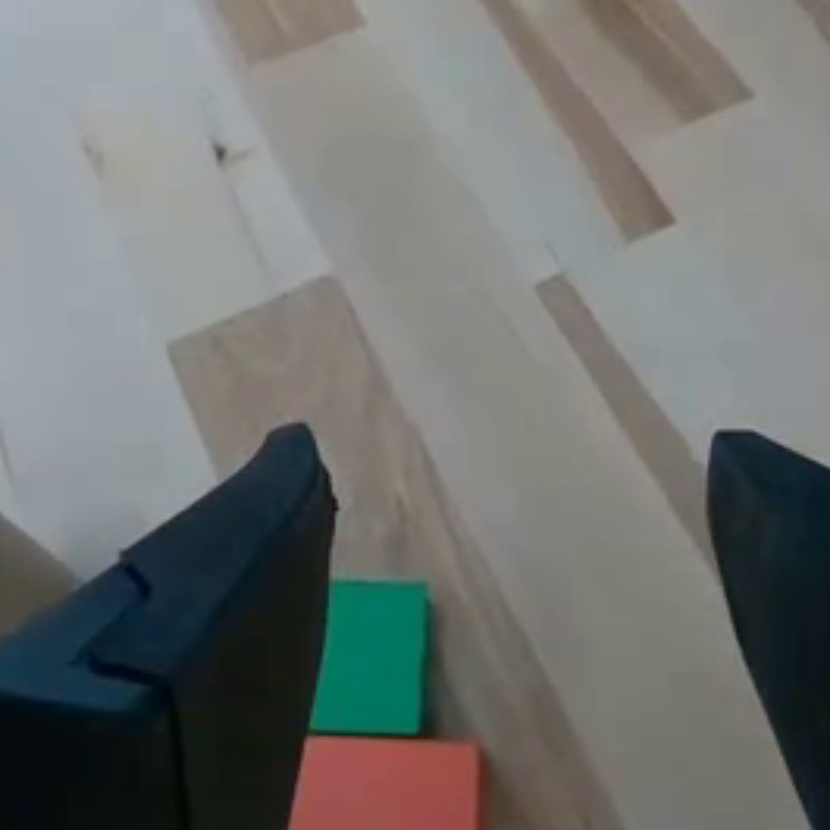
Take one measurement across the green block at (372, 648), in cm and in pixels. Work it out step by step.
Real size ≈ 2.9 cm
Edge pixels: (365, 733), (379, 580)
Size in the image = √((379 − 365)² + (733 − 580)²) = 154 px
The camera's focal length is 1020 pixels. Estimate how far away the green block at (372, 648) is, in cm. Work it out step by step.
Distance = focal length × real size ÷ size in the image = 1020 × 2.9 ÷ 154 = 19.2 cm
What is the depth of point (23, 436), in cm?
24.0
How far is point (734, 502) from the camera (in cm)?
9.9
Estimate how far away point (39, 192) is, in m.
0.273
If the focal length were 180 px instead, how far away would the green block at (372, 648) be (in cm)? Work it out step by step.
Distance = focal length × real size ÷ size in the image = 180 × 2.9 ÷ 154 = 3.4 cm
